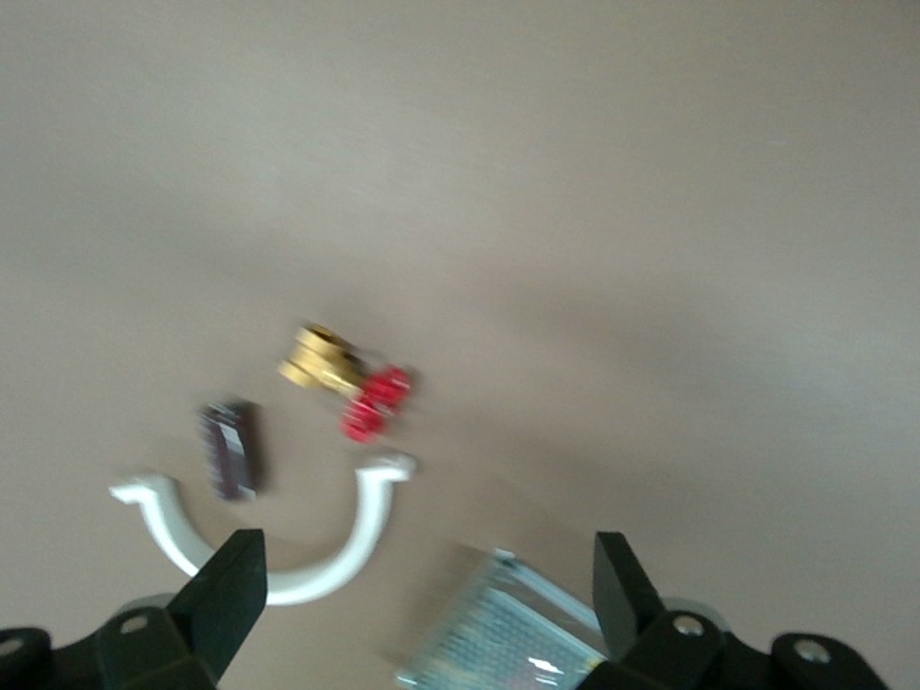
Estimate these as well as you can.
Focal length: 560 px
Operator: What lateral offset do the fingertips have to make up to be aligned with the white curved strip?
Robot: Left 0.200m
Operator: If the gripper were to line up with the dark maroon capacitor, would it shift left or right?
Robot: Left
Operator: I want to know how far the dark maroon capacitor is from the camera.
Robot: 0.358m
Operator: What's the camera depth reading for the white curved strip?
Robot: 0.374m
